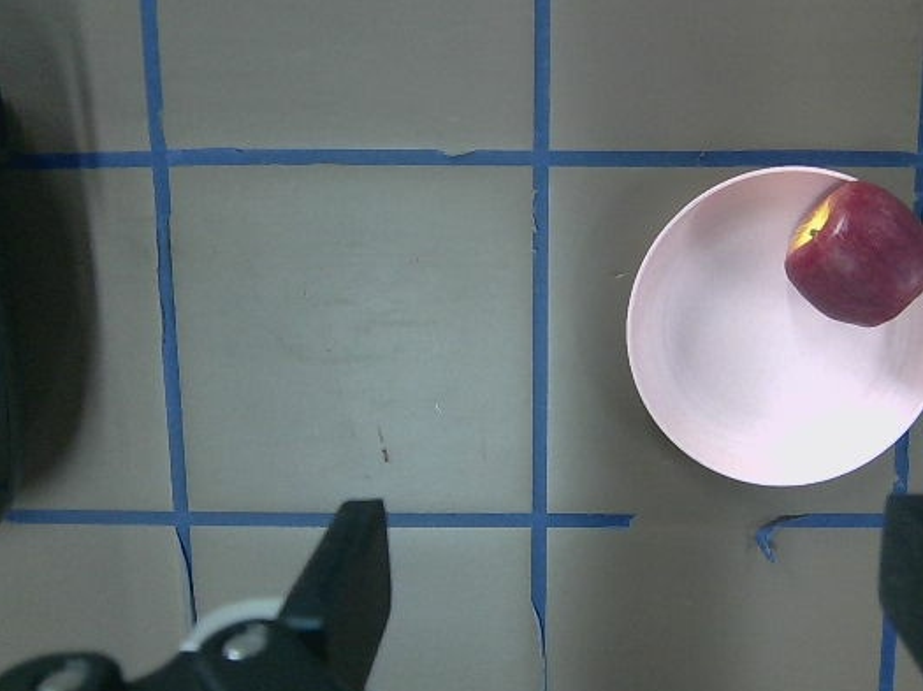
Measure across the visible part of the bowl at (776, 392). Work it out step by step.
Physical span: about 19.6 cm
Edges: (672, 218), (893, 440)
Span in the image = sqrt((893 - 672)^2 + (440 - 218)^2) = 313 px
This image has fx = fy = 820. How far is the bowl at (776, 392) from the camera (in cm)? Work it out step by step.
Distance = focal length * physical span / span in the image = 820 * 19.6 / 313 = 51.3 cm
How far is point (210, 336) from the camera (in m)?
0.527
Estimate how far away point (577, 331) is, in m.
0.528
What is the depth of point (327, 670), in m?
0.108
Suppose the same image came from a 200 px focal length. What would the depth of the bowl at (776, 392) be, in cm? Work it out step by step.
Distance = focal length * physical span / span in the image = 200 * 19.6 / 313 = 12.5 cm
